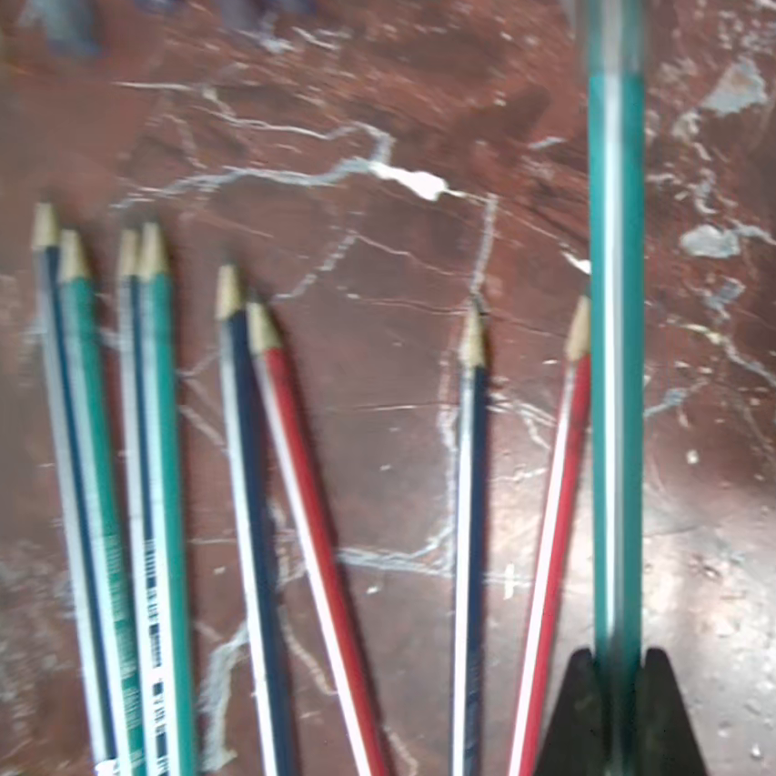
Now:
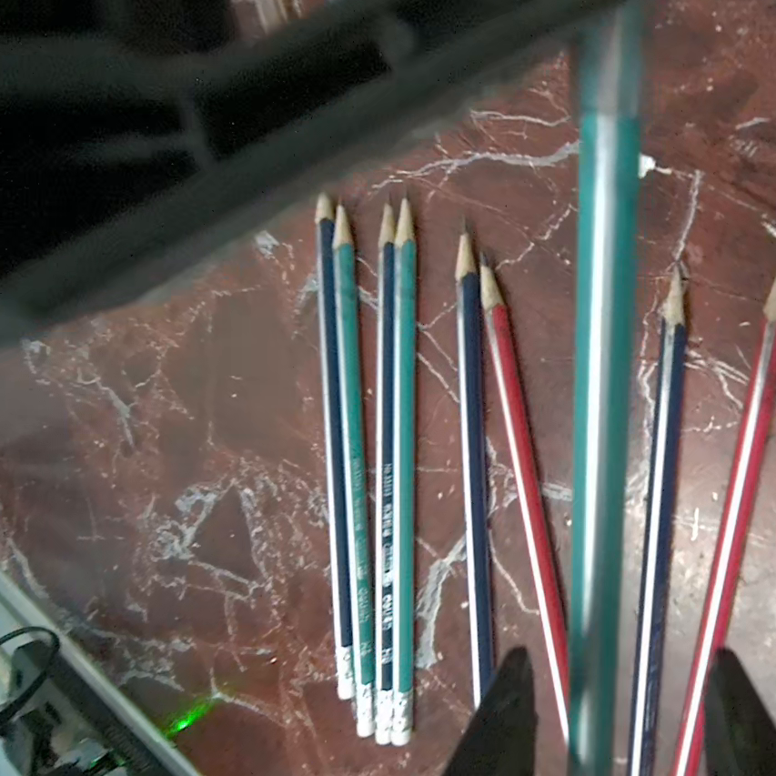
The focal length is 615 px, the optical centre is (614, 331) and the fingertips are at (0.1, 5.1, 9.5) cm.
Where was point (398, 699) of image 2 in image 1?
out of view
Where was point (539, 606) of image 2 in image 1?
[339, 687]
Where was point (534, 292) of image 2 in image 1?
[316, 331]
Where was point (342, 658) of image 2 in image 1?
[106, 773]
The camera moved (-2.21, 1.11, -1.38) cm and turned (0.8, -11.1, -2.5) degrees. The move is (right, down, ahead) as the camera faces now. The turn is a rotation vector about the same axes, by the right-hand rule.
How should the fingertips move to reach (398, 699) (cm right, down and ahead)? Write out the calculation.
Same point in image 1: out of view, so can't triangulate
Depth by eye ≈ 22.2 cm
Right of the camera ≈ -7.8 cm
Down from the camera ≈ 12.4 cm
From the fingertips = (right, down, depth) - fingertips = (-7.8, 12.4, 22.2) - (0.1, 5.1, 9.5) = (-7.9, 7.3, 12.7) cm
If I closed now, would that point be between the fingertips? no
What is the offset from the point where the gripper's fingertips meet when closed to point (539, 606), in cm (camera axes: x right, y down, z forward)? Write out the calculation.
Same point in image 1: (339, 687)
Lens distortion: small
With the camera's turn undone = (339, 687) rotated by (-0.8, 11.1, 2.5) degrees = (456, 666)
Shift in x = 456 - 539 = -83 px
Pixels from centre = 456 - 614 = -158 px
Depth = (focal length * move right - pixels from centre * move ahead) / shift = (615 * (-2.21) - (-158) * (-1.38)) / (-83) = (-1359.15 - 218.04) / (-83) = -1577.19 / (-83) = 19.0 cm
Right of the camera ≈ -2.3 cm
Down from the camera ≈ 7.9 cm
From the fingertips = (right, down, depth) - fingertips = (-2.3, 7.9, 19.0) - (0.1, 5.1, 9.5) = (-2.4, 2.8, 9.5) cm
If I closed now, would that point be between the fingertips? no
